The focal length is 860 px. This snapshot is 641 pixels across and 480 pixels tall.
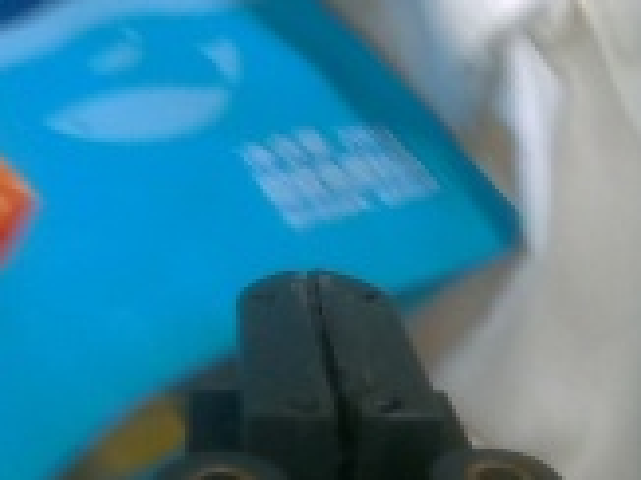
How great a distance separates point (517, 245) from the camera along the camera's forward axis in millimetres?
158

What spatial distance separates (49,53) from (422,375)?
10.1cm

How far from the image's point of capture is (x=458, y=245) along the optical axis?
0.15m

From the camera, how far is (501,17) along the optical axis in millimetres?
147

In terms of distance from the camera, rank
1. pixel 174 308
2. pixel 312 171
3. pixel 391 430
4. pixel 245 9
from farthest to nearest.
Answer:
pixel 245 9 > pixel 312 171 > pixel 174 308 > pixel 391 430

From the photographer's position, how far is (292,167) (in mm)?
147

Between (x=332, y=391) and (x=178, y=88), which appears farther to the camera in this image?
(x=178, y=88)

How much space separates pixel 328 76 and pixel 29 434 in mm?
90

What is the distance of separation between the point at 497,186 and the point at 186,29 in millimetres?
66

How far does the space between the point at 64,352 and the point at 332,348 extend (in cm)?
4.5

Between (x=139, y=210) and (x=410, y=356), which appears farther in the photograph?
(x=139, y=210)

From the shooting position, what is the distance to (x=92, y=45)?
155 mm

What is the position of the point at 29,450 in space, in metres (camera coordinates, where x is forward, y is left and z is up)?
(0.111, 0.040, -0.029)

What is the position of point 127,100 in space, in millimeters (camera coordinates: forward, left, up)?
(147, 34, 24)

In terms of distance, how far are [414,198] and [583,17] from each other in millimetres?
48

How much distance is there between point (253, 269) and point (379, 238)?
25 mm

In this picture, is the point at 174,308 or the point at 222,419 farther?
the point at 174,308

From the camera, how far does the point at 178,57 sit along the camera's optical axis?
15.8 cm

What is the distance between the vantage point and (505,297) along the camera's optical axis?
0.16 m

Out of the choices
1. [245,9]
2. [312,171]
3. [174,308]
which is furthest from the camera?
[245,9]

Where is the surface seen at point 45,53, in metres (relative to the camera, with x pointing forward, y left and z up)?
(0.151, 0.050, 0.034)

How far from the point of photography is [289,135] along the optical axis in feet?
0.50

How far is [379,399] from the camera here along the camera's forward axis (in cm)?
8.0
